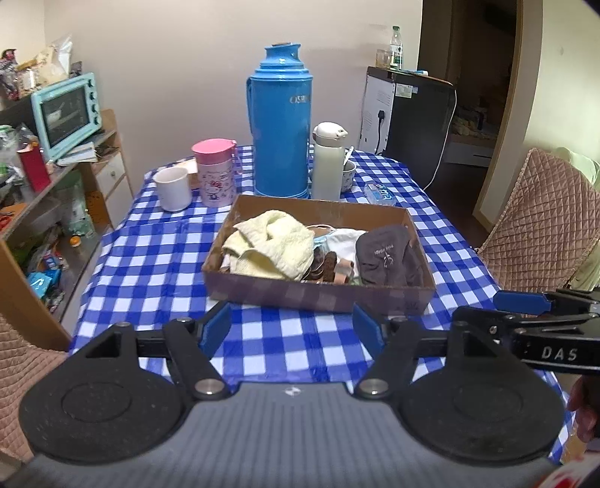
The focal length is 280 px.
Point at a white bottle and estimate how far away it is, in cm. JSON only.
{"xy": [328, 134], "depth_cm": 53.2}
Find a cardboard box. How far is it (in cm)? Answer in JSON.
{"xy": [328, 297], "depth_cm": 38.4}
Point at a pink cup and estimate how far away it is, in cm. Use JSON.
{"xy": [215, 155], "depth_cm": 55.2}
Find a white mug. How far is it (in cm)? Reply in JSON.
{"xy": [171, 182], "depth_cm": 55.9}
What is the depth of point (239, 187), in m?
0.699
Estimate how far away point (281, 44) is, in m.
0.455
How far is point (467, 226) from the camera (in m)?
1.931
